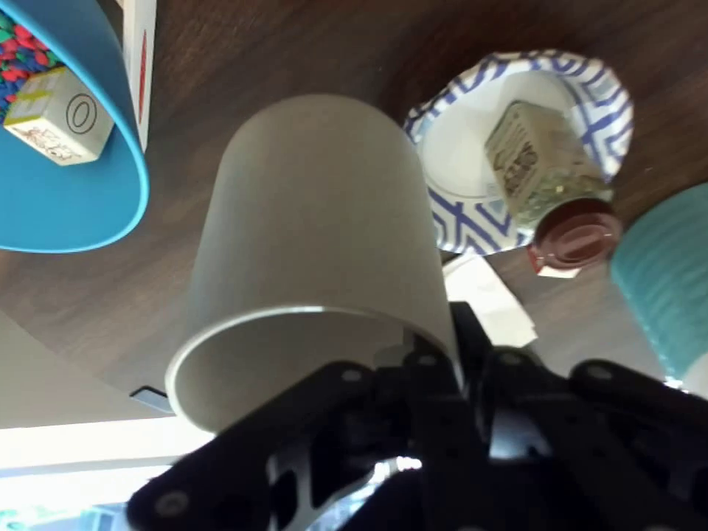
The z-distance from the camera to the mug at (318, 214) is fifteen centimetres.
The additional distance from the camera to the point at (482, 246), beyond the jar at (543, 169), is nine centimetres.
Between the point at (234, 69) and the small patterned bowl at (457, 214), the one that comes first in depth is the point at (234, 69).
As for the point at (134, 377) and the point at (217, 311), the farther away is the point at (134, 377).
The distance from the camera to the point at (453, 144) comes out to thirty-six centimetres.
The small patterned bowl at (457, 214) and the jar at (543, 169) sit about ten centimetres from each other.
